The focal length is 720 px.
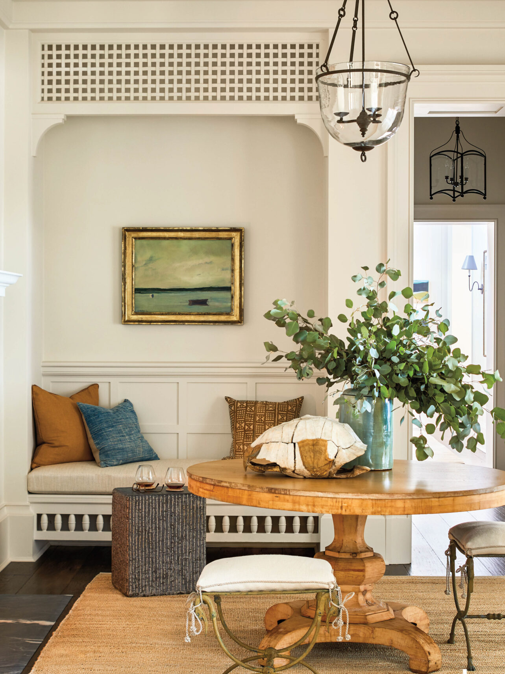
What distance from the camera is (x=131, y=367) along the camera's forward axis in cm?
459

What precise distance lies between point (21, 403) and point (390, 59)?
9.32ft

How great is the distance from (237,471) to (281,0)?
108 inches

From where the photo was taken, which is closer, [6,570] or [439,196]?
[6,570]

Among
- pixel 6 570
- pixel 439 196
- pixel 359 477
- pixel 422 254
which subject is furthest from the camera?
pixel 422 254

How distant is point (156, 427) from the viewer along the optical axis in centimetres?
460

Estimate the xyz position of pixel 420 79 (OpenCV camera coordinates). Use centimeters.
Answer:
(93, -142, 396)

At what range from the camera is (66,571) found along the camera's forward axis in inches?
153

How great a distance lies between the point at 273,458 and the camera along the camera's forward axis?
241 centimetres

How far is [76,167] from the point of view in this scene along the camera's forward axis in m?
4.59

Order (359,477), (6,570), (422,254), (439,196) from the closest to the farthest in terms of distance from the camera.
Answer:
(359,477), (6,570), (439,196), (422,254)

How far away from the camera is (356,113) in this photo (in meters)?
2.30

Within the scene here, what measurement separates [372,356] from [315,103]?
2.19m

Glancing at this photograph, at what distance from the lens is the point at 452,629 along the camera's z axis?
2.80 m

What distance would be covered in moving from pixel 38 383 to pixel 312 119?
229 centimetres

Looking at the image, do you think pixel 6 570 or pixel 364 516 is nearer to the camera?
pixel 364 516

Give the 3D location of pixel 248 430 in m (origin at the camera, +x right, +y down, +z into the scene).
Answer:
(-0.02, 0.56, 4.35)

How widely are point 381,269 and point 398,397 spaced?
45cm

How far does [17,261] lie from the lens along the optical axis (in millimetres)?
4118

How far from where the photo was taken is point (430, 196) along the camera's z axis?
6.35 m

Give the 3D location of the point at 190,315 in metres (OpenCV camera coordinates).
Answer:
(-0.39, -0.13, 4.58)

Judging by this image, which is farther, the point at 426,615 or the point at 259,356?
the point at 259,356

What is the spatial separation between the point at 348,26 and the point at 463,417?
2579mm
